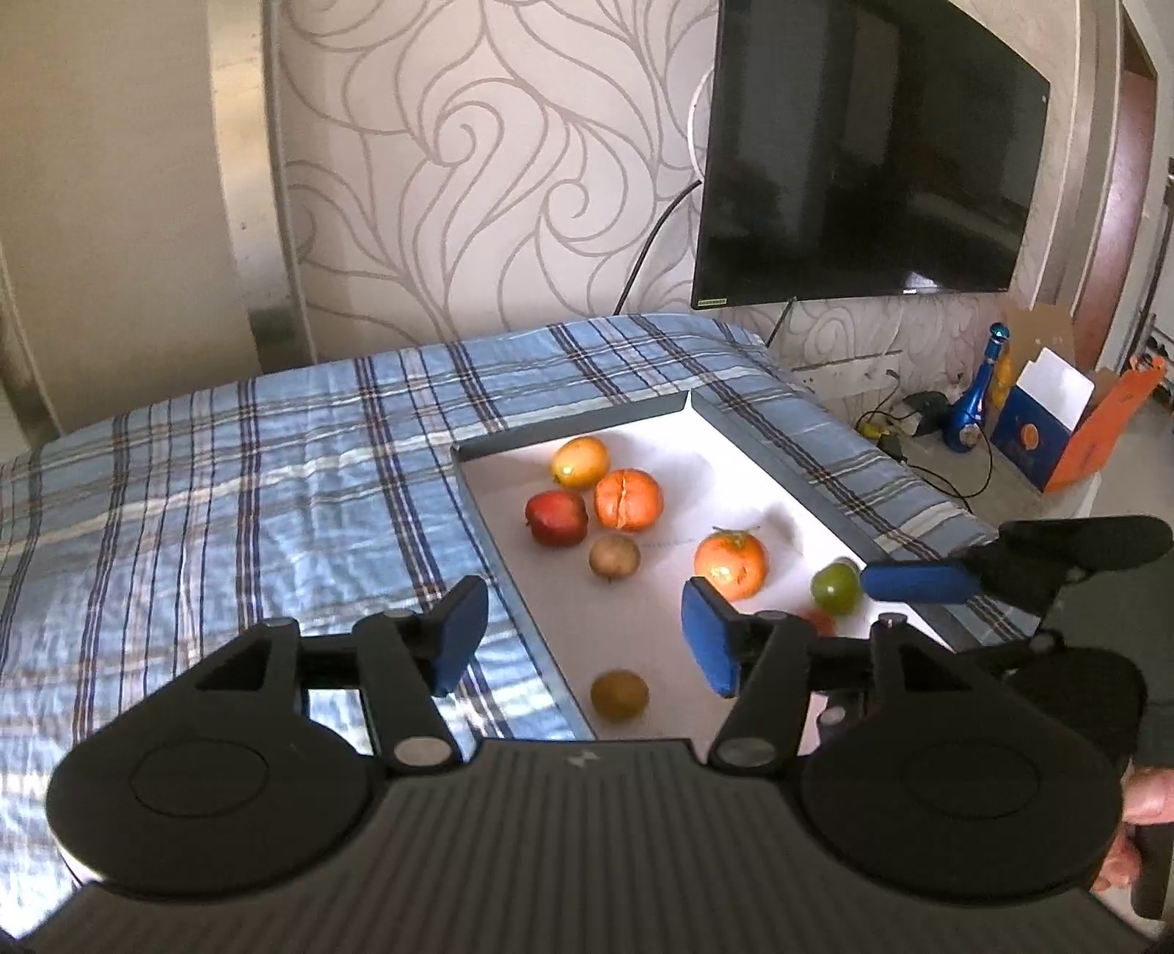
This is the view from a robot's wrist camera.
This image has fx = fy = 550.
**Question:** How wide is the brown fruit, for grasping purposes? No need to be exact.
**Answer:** 0.03 meters.

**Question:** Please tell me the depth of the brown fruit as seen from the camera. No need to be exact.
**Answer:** 0.27 meters.

